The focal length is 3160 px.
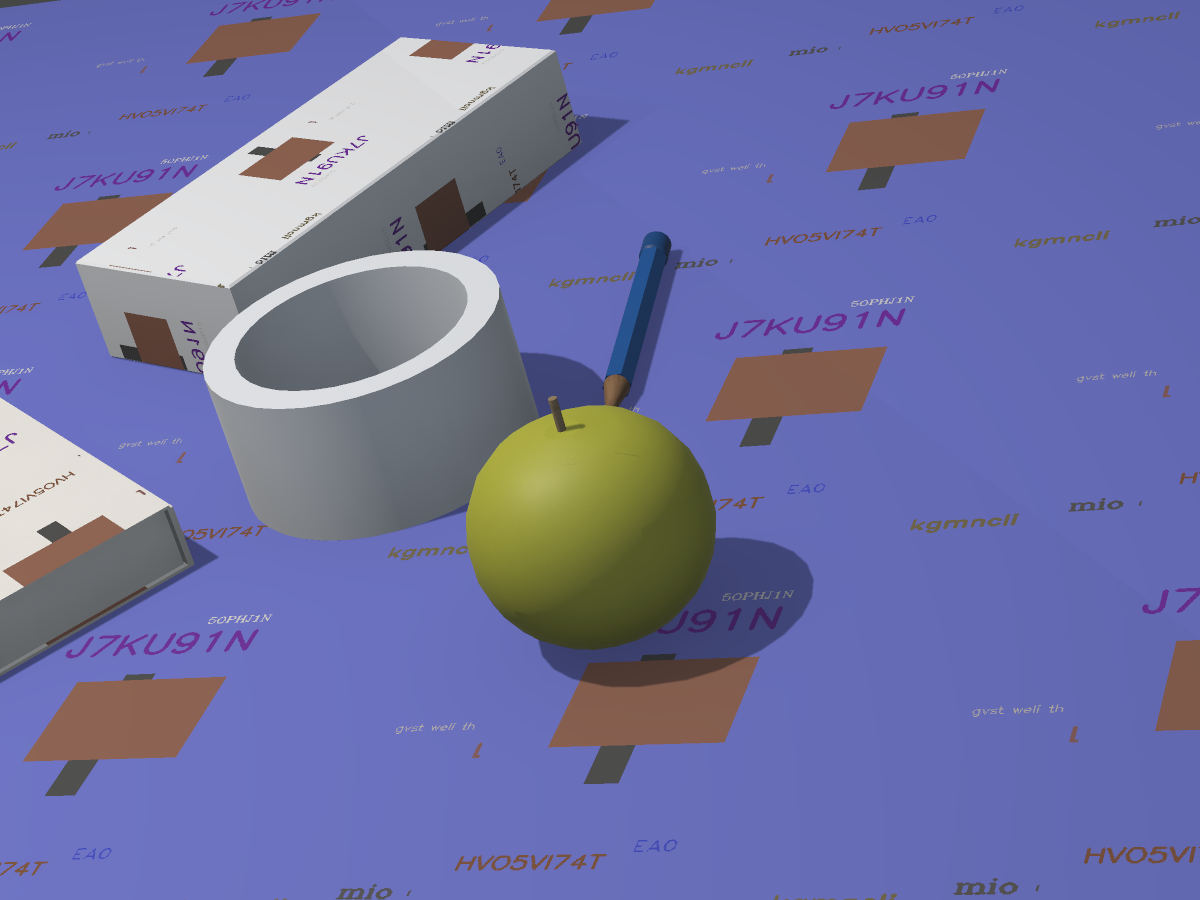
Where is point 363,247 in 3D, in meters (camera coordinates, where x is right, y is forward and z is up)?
(-0.083, 1.102, 0.071)

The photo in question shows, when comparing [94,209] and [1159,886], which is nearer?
[1159,886]

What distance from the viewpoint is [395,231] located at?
111.3 centimetres

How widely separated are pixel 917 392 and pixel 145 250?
0.29m

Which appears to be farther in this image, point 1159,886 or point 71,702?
point 71,702

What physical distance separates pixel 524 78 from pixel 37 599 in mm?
303

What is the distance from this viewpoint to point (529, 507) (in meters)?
0.85

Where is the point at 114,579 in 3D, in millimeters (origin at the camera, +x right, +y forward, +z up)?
(-149, 970, -40)

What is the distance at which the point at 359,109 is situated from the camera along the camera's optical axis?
45.71 inches

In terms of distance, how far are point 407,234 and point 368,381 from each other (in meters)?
0.17

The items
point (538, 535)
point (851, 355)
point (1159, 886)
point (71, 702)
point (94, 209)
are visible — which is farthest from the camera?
point (94, 209)

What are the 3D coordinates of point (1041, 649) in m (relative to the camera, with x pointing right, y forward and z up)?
(0.116, 0.829, -0.052)

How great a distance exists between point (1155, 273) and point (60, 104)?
0.56 m

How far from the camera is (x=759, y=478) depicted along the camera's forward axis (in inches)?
37.02

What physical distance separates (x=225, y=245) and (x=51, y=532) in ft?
0.50

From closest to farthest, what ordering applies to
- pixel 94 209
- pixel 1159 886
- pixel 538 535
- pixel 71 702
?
1. pixel 1159 886
2. pixel 538 535
3. pixel 71 702
4. pixel 94 209

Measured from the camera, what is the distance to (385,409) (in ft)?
3.11

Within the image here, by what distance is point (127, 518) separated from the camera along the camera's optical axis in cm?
97.0

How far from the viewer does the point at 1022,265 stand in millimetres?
1013

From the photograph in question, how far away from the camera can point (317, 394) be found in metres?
0.95

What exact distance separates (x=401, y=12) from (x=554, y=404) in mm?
527

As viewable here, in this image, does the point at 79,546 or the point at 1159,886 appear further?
the point at 79,546

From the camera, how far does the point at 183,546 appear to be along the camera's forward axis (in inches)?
38.51
